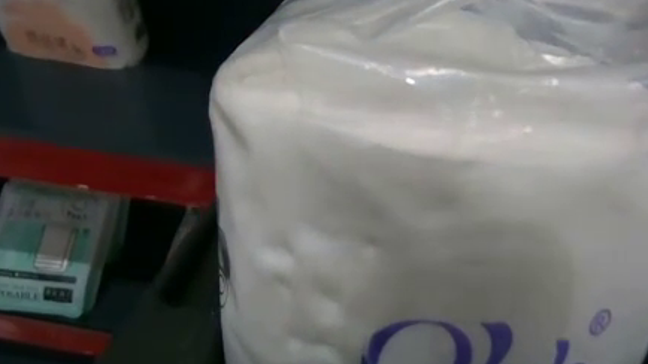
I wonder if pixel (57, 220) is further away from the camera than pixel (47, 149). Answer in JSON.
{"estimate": true}

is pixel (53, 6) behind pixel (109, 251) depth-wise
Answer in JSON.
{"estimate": false}

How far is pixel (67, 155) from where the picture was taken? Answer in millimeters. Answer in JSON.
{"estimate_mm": 471}

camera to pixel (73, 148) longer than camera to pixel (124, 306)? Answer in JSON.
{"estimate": false}

